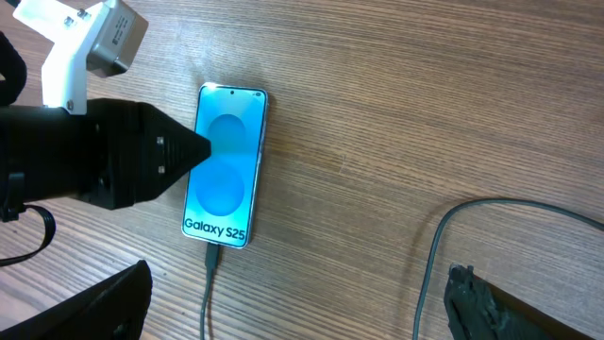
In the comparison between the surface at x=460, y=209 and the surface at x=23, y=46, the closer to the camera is the surface at x=460, y=209.
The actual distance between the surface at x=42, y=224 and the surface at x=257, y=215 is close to 25.6 centimeters.
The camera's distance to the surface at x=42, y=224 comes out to 34.0 centimeters.
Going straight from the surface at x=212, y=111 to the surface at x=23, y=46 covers 25.3 centimeters.
